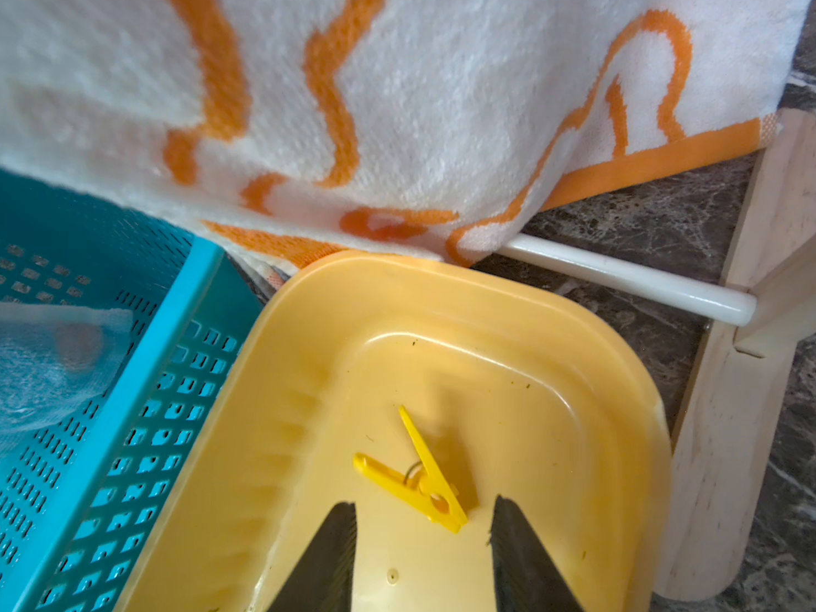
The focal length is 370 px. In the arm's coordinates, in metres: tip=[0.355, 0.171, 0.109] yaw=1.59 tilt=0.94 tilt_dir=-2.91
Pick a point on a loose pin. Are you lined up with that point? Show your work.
Loose pin: pixel (429, 484)
Where the gripper would land if it went straight down: (470, 510)
Gap right in the image ≈ -0.018 m
Gap up in the image ≈ 0.009 m
Image right, in the arm's axes = (cos(yaw), sin(yaw)) = (cos(1.59), sin(1.59)) = (-0.019, 1.000)
Image up, in the arm's axes = (-sin(yaw), cos(yaw)) = (-1.000, -0.019)
Move = gap right · image right + gap up · image up = -0.018 · (-0.019, 1.000) + 0.009 · (-1.000, -0.019) = (-0.009, -0.018) m
Target = tip + move = (0.355, 0.171) + (-0.009, -0.018) = (0.346, 0.153) m
Length of the move = √((-0.009)² + (-0.018)²) = 0.02012 m
Lined up (within 0.02 m)? 0.02012 ≥ 0.02, so no
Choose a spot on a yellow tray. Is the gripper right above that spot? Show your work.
Yellow tray: pixel (465, 279)
Where the gripper would land if it went straight down: (470, 510)
Gap right in the image ≈ 0.010 m
Gap up in the image ≈ 0.078 m
Image right, in the arm's axes = (cos(yaw), sin(yaw)) = (cos(1.59), sin(1.59)) = (-0.019, 1.000)
Image up, in the arm's axes = (-sin(yaw), cos(yaw)) = (-1.000, -0.019)
Move = gap right · image right + gap up · image up = 0.010 · (-0.019, 1.000) + 0.078 · (-1.000, -0.019) = (-0.078, 0.009) m
Target = tip + move = (0.355, 0.171) + (-0.078, 0.009) = (0.277, 0.180) m
Length of the move = √((-0.078)² + 0.009²) = 0.079 m
Lined up (within 0.02 m)? 0.079 ≥ 0.02, so no
